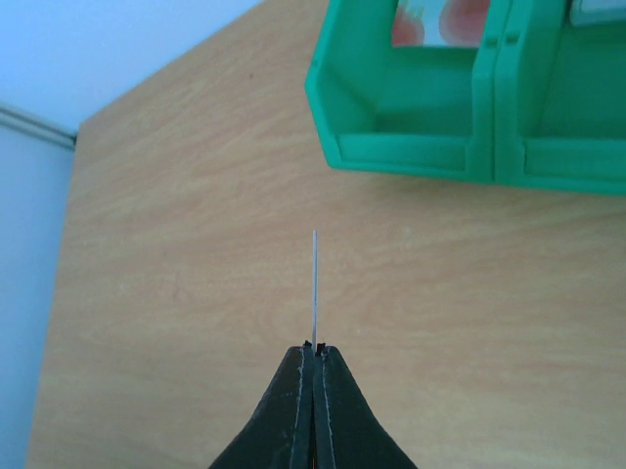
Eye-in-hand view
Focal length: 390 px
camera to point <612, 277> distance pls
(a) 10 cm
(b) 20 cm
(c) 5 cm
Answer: b
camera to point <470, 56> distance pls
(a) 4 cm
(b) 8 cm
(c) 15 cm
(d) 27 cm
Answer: d
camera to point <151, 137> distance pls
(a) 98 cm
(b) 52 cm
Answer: b
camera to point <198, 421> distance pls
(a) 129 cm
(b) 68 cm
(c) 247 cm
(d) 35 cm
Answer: d
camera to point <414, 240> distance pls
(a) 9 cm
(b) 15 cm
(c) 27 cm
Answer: c
